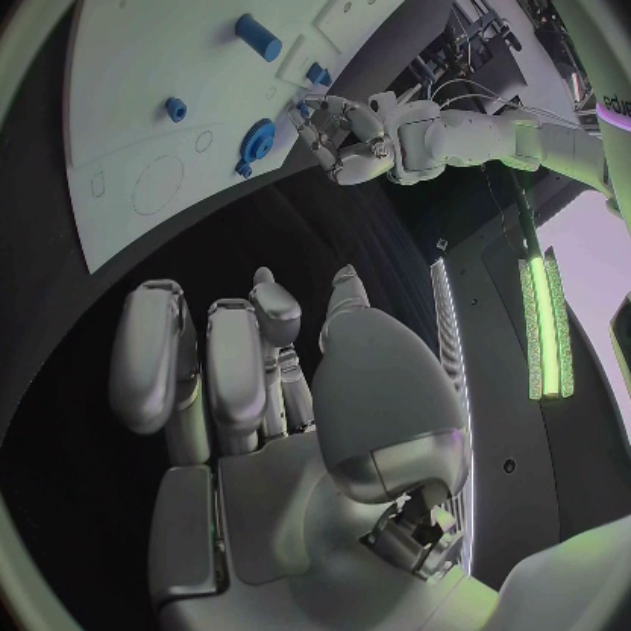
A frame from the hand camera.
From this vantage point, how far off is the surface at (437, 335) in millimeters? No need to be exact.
2175 mm
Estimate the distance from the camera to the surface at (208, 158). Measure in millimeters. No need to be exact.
203 mm
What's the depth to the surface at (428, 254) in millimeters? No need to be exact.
2986 mm
